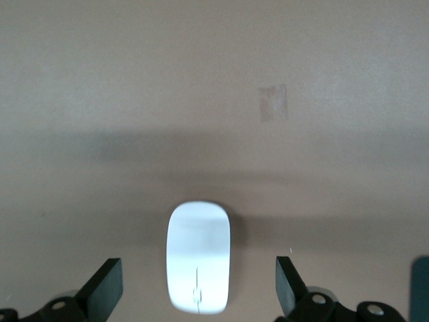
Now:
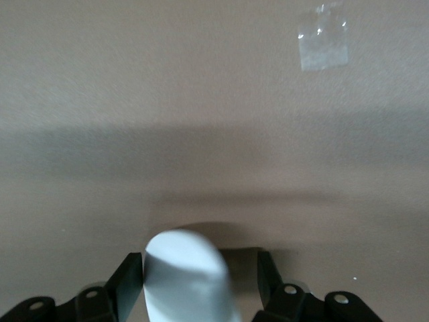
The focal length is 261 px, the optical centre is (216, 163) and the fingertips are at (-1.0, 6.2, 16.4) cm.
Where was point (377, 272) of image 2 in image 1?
[312, 239]
